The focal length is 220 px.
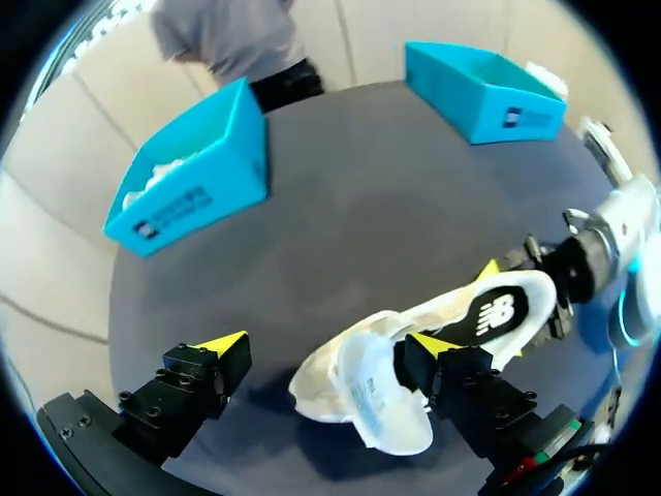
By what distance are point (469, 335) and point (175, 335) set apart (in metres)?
0.447

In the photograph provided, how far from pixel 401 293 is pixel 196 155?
1.092 feet

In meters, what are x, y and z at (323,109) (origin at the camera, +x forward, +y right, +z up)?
(0.450, -0.012, 0.352)

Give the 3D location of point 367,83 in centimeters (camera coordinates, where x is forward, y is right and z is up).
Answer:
(138.5, 31.9, 140.6)

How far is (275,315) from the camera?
281 mm

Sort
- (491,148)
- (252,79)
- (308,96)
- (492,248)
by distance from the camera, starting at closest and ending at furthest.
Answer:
(492,248) < (491,148) < (252,79) < (308,96)

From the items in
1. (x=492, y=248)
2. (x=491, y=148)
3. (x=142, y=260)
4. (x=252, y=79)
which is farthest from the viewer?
(x=252, y=79)

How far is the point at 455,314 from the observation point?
0.483 ft

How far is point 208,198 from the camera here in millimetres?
319

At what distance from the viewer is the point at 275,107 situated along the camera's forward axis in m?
0.641

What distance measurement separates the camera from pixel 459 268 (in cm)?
25.3

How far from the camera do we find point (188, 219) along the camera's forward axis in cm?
34.6

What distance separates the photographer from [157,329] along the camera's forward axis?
0.312 meters

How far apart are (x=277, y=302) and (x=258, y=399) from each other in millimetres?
143

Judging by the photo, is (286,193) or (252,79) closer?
(286,193)

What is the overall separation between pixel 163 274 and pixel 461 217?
0.553 meters

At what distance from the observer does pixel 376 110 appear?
412 millimetres

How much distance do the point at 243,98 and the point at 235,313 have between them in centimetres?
39.8

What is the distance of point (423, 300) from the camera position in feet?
0.817

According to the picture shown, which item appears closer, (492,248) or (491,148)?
(492,248)

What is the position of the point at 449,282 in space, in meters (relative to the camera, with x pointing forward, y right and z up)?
(0.249, 0.156, -0.038)

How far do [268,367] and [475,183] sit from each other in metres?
0.425

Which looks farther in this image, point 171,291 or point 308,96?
point 308,96
